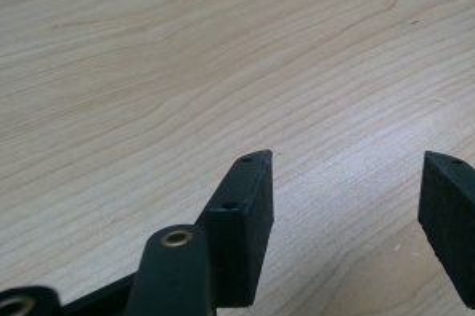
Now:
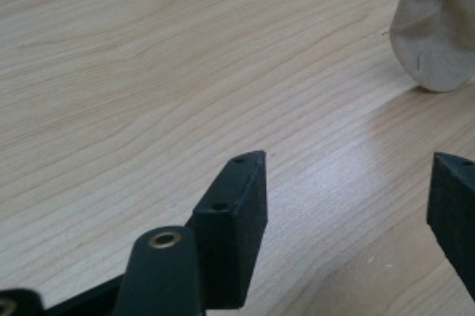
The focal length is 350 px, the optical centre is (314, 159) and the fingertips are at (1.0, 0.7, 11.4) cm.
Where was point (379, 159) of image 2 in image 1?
[407, 148]
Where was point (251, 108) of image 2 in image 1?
[279, 94]
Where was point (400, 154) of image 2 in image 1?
[428, 144]
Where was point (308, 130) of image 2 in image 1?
[336, 118]
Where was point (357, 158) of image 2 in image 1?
[384, 146]
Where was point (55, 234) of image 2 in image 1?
[89, 211]
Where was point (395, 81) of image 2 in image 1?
[424, 72]
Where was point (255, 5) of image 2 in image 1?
out of view
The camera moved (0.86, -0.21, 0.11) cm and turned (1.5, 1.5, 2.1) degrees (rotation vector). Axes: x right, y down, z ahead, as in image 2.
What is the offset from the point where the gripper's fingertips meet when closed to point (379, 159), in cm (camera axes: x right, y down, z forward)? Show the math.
In image 1: (407, 148)
Lens distortion: small
Without the rotation = (407, 148) rotated by (-1.5, -1.5, -2.1) degrees = (397, 154)
Disparity in x = 397 - 379 = 18 px
Pixels from centre = 397 - 314 = 83 px
Depth = (focal length × move right - pixels from centre × move ahead) / disparity = (350 × 0.86 - 83 × 0.11) / 18 = (301 - 9.13) / 18 = 291.87 / 18 = 16.2 cm
Right of the camera = (x - centre x) × depth / focal length = (379 - 314) × 16.2 / 350 = 3.0 cm
Down from the camera = (y - centre y) × depth / focal length = (159 - 159) × 16.2 / 350 = 0.0 cm
From the fingertips = (right, down, depth) - fingertips = (3.0, 0.0, 16.2) - (1.0, 0.7, 11.4) = (2.0, -0.7, 4.8) cm
Between the fingers? no
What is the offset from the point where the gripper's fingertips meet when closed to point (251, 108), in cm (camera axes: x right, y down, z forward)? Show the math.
In image 1: (279, 94)
Lens distortion: small
Without the rotation = (279, 94) rotated by (-1.5, -1.5, -2.1) degrees = (268, 105)
Disparity in x = 268 - 251 = 17 px
Pixels from centre = 268 - 314 = -46 px
Depth = (focal length × move right - pixels from centre × move ahead) / disparity = (350 × 0.86 - (-46) × 0.11) / 17 = (301 - (-5.06)) / 17 = 306.06 / 17 = 18.0 cm
Right of the camera = (x - centre x) × depth / focal length = (251 - 314) × 18.0 / 350 = -3.2 cm
Down from the camera = (y - centre y) × depth / focal length = (108 - 159) × 18.0 / 350 = -2.6 cm
From the fingertips = (right, down, depth) - fingertips = (-3.2, -2.6, 18.0) - (1.0, 0.7, 11.4) = (-4.2, -3.3, 6.6) cm
Between the fingers? no
